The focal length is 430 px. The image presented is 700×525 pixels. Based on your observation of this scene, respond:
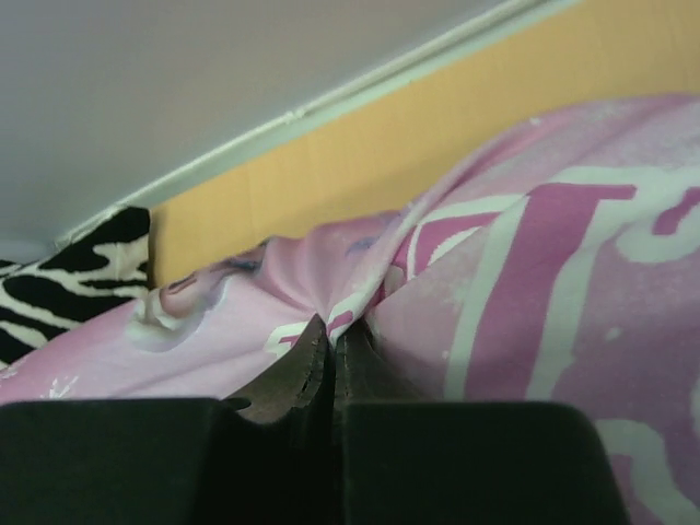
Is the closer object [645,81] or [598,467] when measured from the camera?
[598,467]

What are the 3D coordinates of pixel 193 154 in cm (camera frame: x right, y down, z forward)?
(-19.6, -13.6, 53.0)

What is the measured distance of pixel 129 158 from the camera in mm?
513

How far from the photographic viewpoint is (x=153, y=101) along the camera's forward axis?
420mm

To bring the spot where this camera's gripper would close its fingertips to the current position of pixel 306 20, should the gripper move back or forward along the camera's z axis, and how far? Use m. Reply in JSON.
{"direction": "forward", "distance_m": 0.203}

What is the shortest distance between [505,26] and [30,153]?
19.85 inches

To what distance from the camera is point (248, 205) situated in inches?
20.35

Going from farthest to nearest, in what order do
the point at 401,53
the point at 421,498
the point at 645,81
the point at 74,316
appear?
1. the point at 74,316
2. the point at 401,53
3. the point at 645,81
4. the point at 421,498

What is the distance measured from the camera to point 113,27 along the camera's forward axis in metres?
0.330

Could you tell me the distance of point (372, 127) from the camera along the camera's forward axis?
43.2 centimetres

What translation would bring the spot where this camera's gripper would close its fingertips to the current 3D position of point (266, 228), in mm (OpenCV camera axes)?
(-93, -62, 347)

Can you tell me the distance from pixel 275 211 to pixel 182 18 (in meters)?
0.212

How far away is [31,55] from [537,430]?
0.452 m

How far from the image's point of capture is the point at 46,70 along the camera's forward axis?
36.1cm

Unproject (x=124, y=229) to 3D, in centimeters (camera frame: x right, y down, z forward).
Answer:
(-30.5, -4.9, 57.4)

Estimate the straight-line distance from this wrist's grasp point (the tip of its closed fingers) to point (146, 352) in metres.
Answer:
0.077

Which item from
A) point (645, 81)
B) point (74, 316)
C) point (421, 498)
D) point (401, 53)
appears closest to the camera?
point (421, 498)

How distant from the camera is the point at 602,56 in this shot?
32.3 cm

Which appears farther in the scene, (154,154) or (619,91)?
(154,154)

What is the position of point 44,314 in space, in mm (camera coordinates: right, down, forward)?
(-380, 60, 527)

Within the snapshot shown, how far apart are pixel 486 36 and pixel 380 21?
0.094 meters

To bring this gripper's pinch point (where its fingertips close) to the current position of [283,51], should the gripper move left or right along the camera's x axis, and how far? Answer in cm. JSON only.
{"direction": "left", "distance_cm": 5.6}

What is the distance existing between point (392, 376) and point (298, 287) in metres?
0.060

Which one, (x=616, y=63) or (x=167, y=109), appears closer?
(x=616, y=63)

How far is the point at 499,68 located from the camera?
0.365 m

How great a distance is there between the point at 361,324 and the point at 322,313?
1.3 centimetres

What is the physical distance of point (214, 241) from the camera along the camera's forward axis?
21.38 inches
